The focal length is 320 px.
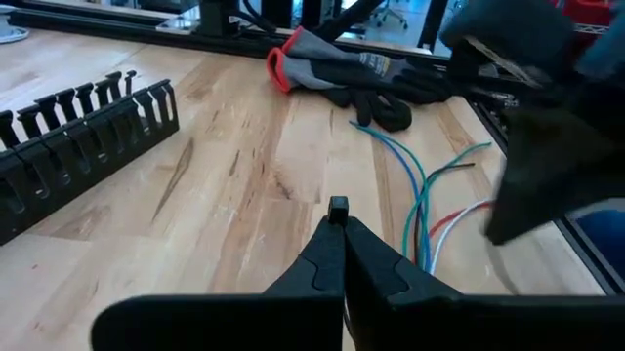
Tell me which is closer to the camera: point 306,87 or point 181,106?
point 181,106

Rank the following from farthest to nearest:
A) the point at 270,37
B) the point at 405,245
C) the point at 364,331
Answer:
the point at 270,37 > the point at 405,245 > the point at 364,331

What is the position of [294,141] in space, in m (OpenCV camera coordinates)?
(-0.019, -0.035, 0.299)

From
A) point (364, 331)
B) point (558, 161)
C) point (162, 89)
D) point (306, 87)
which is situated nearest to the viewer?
point (364, 331)

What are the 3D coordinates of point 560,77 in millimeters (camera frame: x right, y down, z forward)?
(120, -50, 153)

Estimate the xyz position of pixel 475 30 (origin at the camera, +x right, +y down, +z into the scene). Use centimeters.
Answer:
(7.0, -6.4, 13.6)

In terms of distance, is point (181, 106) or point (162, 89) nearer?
point (162, 89)

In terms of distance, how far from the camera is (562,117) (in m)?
0.149

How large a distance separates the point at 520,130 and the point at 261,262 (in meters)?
0.171

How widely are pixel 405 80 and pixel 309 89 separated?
0.411ft

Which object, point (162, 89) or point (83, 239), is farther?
point (162, 89)

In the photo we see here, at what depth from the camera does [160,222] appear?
8.04 inches

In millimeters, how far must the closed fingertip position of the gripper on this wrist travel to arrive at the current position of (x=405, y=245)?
119

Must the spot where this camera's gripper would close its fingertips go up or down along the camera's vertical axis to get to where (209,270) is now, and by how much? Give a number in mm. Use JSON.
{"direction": "down", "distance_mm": 34}

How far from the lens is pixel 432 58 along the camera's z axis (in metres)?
0.486

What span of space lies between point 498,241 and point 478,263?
3.0 cm

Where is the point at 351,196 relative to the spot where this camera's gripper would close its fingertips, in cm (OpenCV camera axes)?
(1.8, -0.5, 13.7)

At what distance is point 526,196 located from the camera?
0.170 meters

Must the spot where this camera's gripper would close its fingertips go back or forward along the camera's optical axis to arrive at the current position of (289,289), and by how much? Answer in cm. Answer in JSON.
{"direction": "back", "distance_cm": 5.0}

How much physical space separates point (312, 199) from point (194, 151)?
0.113 meters

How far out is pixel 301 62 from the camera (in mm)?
397

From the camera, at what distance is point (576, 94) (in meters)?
0.145

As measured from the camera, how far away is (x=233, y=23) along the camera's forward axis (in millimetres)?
461

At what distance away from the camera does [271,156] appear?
277 mm

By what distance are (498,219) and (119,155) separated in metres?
0.263

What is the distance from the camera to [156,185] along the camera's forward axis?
231 mm

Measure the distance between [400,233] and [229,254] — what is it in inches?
4.59
